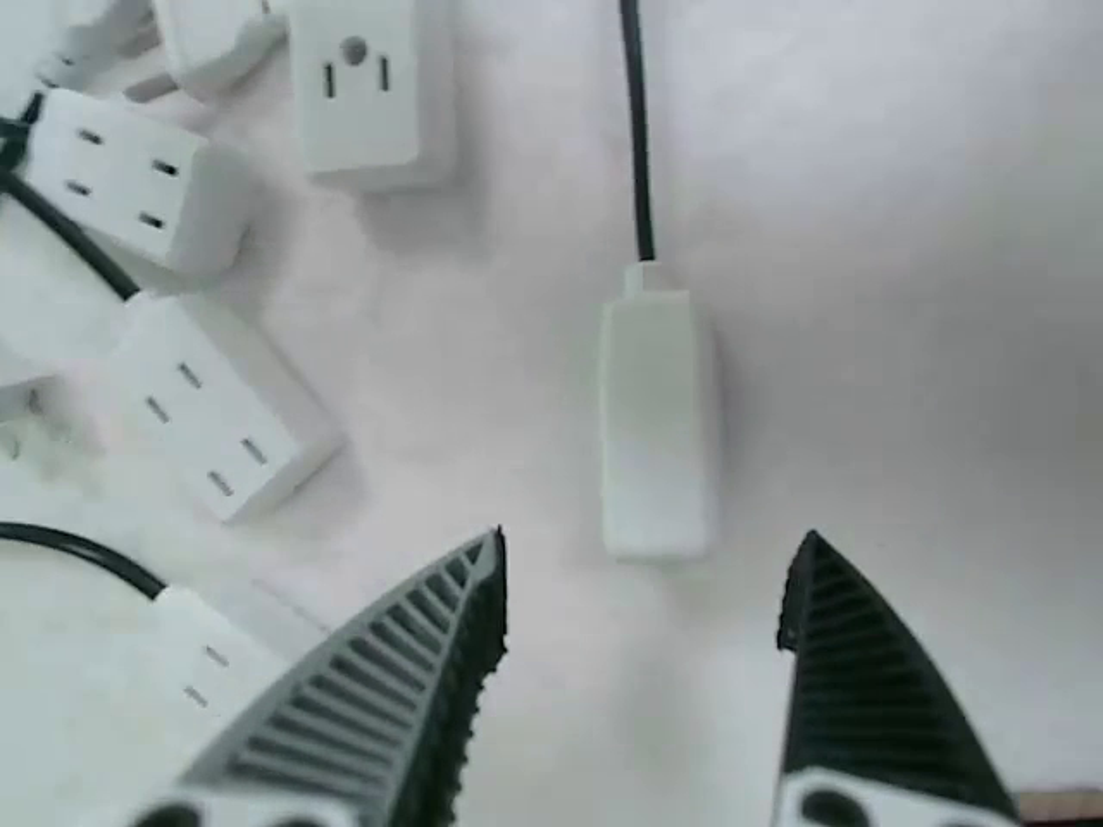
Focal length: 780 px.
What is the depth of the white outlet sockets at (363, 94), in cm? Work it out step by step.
Physical size ≈ 3.3 cm
Endpoints: (295, 98), (453, 91)
Size in pixels = √((453 − 295)² + (98 − 91)²) = 158 px
Depth = focal length × physical size ÷ size in pixels = 780 × 3.3 ÷ 158 = 16.3 cm
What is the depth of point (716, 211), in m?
0.160
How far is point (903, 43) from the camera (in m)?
0.148
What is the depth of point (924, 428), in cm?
15.4
